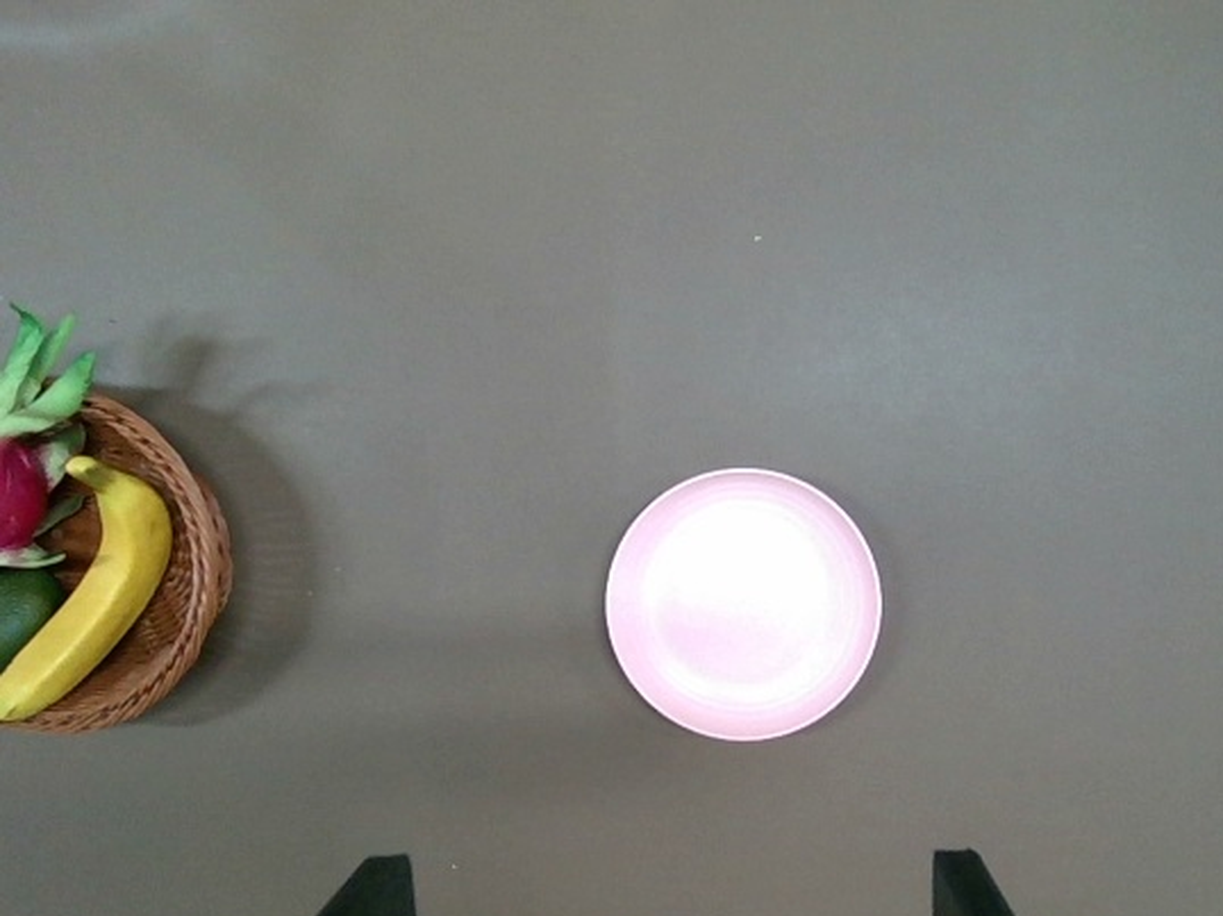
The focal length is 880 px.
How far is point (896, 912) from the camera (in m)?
0.671
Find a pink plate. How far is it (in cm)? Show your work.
Pixel: (746, 608)
Edge pixels: (647, 507), (841, 701)
Apparent size = √((841 − 647)² + (701 − 507)²) = 274 px
Physical size ≈ 19.9 cm
Depth = focal length × physical size ÷ apparent size = 880 × 19.9 ÷ 274 = 63.9 cm
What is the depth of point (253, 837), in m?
0.683
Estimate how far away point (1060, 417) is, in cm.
63.5
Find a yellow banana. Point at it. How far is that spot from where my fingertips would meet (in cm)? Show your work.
Where the fingertips would meet: pixel (675, 869), depth ≈ 16.4 cm
Yellow banana: pixel (94, 598), depth ≈ 60.7 cm
Forward = object depth − fingertip depth = 60.7 − 16.4 = 44.3 cm
Right of the fingertips ≈ -43.4 cm
Down from the fingertips ≈ -2.5 cm
Straight-line distance = √(forward² + right² + down²) = √(44.3² + (-43.4)² + (-2.5)²) = 62.1 cm
